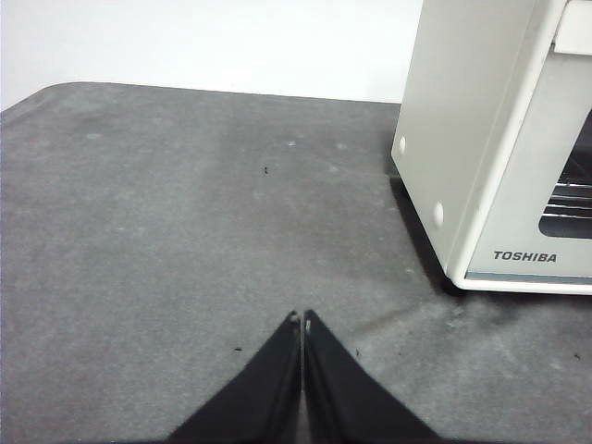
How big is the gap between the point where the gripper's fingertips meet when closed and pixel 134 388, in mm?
151

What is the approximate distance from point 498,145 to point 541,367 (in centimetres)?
14.2

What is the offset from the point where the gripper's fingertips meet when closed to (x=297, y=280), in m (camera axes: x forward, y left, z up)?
(0.187, 0.005, -0.014)

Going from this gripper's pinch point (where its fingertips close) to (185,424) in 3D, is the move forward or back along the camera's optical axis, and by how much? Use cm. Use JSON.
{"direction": "back", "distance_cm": 5.3}

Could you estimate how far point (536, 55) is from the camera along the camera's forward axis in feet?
0.647

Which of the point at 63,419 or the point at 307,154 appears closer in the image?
the point at 63,419

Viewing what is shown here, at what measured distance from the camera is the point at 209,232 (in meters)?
0.353

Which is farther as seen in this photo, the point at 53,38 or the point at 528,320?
the point at 53,38

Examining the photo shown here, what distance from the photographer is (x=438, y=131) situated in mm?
308

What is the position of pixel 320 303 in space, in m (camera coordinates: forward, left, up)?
(0.292, -0.012, -0.057)

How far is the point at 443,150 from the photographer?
0.972ft

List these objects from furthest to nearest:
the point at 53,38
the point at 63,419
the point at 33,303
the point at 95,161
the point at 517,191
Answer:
1. the point at 53,38
2. the point at 95,161
3. the point at 33,303
4. the point at 517,191
5. the point at 63,419

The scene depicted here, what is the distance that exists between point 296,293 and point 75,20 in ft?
1.934

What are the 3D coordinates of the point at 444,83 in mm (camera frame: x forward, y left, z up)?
(299, -100, 98)

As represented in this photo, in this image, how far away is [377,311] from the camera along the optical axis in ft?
0.951

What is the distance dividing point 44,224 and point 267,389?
0.338m

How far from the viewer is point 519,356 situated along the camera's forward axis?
26.5 centimetres

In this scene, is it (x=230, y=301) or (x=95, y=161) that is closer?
(x=230, y=301)

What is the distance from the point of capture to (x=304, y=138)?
54.6 cm

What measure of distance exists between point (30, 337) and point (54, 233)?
111 millimetres

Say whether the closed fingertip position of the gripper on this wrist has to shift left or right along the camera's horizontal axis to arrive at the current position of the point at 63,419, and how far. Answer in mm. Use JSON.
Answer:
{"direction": "left", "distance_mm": 120}

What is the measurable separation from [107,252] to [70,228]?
49 mm

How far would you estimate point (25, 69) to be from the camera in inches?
26.38

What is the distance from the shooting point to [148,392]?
8.87 inches

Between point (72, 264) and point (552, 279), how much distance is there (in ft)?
1.096

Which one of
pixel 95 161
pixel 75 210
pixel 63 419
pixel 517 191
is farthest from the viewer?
pixel 95 161

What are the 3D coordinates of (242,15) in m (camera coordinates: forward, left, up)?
(0.627, 0.089, 0.308)
